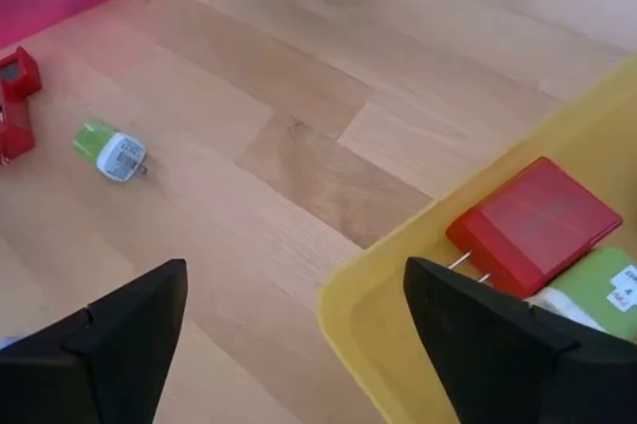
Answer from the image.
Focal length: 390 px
The along-axis distance from the fingertips to the yellow tray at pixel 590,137 works out to 118 millimeters.
The Euclidean distance from the gripper fingertips to the red block at pixel 534,225 is 132 millimeters.
In the gripper's frame, the yellow tray's up/down displacement from the approach line is 21 millimeters up.
